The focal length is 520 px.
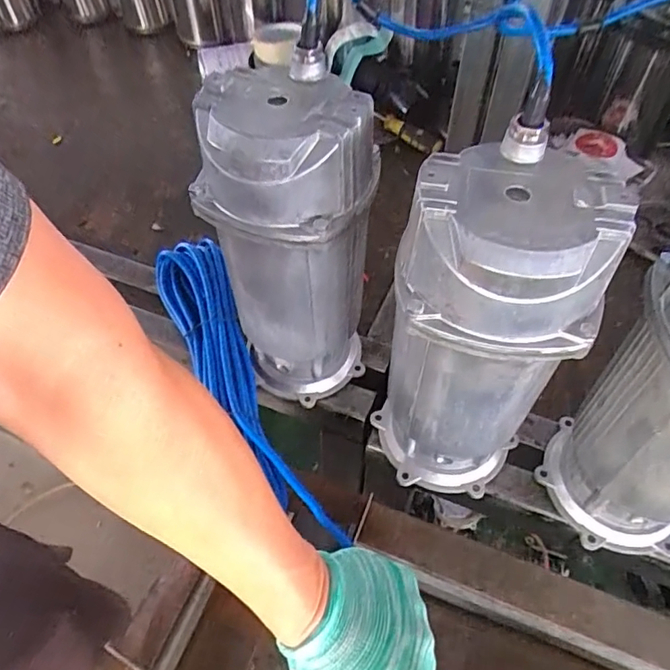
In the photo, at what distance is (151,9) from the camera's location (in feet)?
3.604

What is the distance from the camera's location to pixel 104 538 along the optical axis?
1.290 m

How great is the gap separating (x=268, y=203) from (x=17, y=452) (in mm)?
1367

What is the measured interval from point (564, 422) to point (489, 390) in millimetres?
225

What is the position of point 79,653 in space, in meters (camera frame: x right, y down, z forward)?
(-0.279, 0.348, 0.571)

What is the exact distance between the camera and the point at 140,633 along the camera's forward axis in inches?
16.76

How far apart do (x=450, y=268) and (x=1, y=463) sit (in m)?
1.471

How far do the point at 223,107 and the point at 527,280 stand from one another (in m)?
0.234

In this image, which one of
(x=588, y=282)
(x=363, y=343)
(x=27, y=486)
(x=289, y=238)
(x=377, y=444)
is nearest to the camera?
(x=588, y=282)

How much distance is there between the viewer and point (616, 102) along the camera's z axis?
78.0 centimetres

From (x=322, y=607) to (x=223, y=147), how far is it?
312mm

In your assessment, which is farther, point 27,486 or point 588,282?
point 27,486

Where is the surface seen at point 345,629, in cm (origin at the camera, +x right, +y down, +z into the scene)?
(0.7, 20.0, 35.4)

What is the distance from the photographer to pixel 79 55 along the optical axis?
48.76 inches

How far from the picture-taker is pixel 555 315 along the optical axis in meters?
0.295

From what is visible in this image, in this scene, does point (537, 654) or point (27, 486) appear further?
point (27, 486)

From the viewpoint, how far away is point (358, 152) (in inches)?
13.77

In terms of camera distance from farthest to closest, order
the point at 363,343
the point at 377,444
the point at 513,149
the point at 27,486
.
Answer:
the point at 27,486
the point at 363,343
the point at 377,444
the point at 513,149

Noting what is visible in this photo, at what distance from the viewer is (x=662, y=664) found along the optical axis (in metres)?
0.416

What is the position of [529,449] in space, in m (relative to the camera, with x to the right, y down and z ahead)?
(0.197, 0.115, 0.528)

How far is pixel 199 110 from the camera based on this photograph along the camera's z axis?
1.179 feet

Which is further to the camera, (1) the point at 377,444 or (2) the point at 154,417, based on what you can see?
(1) the point at 377,444

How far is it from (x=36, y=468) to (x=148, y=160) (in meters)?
0.850
